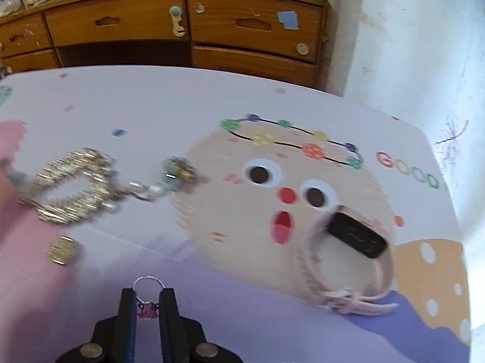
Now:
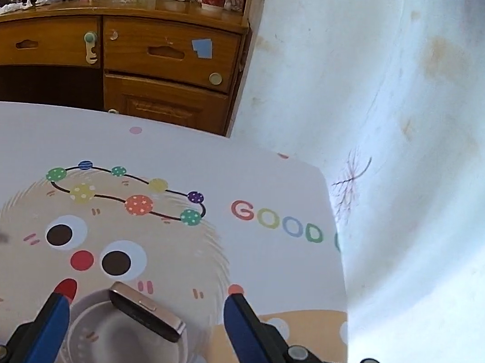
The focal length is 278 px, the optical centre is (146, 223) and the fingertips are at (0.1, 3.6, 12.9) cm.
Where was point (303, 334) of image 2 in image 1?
[443, 257]
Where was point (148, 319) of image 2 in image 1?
[366, 237]
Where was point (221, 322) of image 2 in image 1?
[396, 244]
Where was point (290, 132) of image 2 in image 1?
[394, 98]
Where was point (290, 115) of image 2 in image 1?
[393, 83]
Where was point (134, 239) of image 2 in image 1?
[321, 178]
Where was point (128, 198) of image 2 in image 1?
[303, 146]
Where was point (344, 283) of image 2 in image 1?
[457, 222]
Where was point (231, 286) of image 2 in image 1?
[395, 217]
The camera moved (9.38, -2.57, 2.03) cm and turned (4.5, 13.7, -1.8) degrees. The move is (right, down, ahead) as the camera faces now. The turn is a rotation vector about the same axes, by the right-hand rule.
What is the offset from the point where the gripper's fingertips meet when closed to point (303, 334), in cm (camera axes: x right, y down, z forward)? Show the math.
Same point in image 1: (443, 257)
Lens distortion: large, but it mostly cancels out here
Corrected for the turn = (443, 257) rotated by (-4.5, -13.7, 1.8) degrees = (329, 278)
Parallax in y = 278 - 334 = -56 px
Pixels from centre = 278 - 223 = 55 px
Depth = (focal length · move down - pixels from centre · move ahead) / parallax = (278 · (-2.57) - 55 · 2.03) / (-56) = (-714.46 - 111.65) / (-56) = -826.11 / (-56) = 14.8 cm
Right of the camera ≈ 10.1 cm
Down from the camera ≈ 7.1 cm
Offset = (right, down, depth) - fingertips = (10.1, 7.1, 14.8) - (0.1, 3.6, 12.9) = (10.0, 3.5, 1.9) cm
Would the fingertips close on that exact spot? no
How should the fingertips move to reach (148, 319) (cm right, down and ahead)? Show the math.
Same point in image 1: (366, 237)
Lens distortion: too large to triangulate
Depth ≈ 13.3 cm
Right of the camera ≈ 0.1 cm
Down from the camera ≈ 4.8 cm
Offset = (right, down, depth) - fingertips = (0.1, 4.8, 13.3) - (0.1, 3.6, 12.9) = (0.0, 1.2, 0.4) cm
Would the fingertips close on that exact spot? maybe
